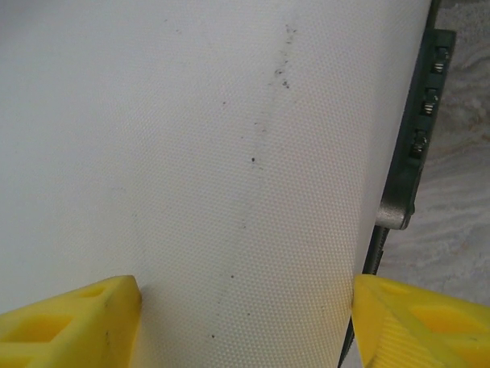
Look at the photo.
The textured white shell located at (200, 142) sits 4.8 cm from the gripper's fingertips.
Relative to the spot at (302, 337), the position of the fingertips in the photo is higher.
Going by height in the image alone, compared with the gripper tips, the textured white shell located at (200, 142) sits higher.
